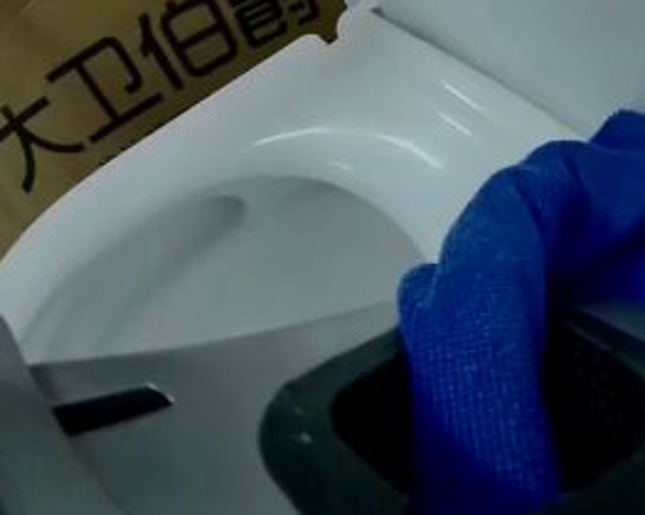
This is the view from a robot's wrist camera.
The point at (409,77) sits 17.4 centimeters from the camera.
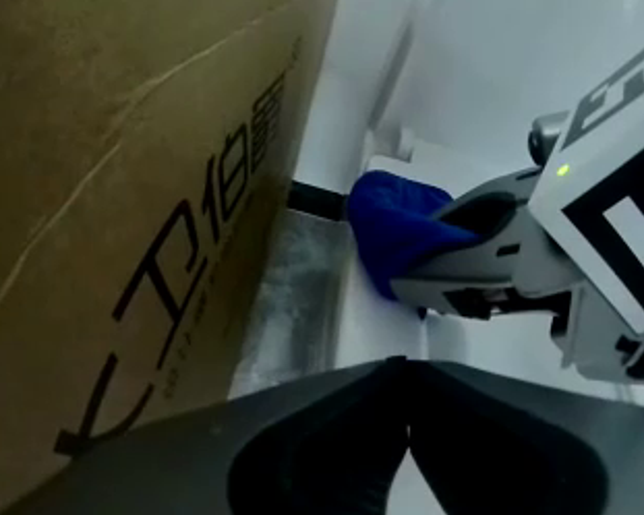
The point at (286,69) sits 27.3 centimeters from the camera.
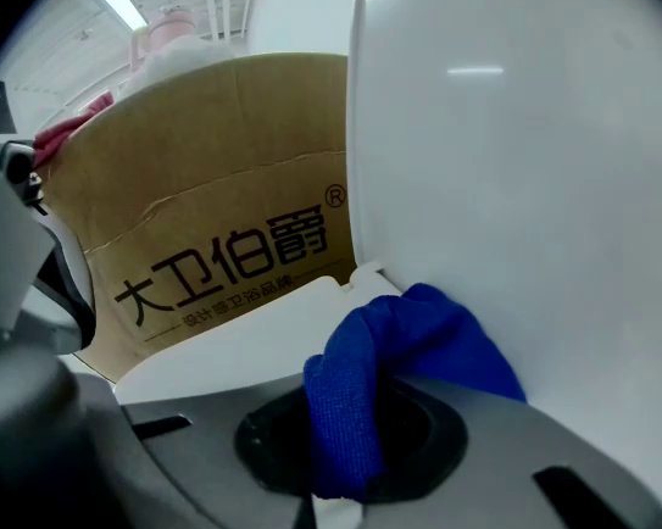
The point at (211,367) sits 14.2 centimeters from the camera.
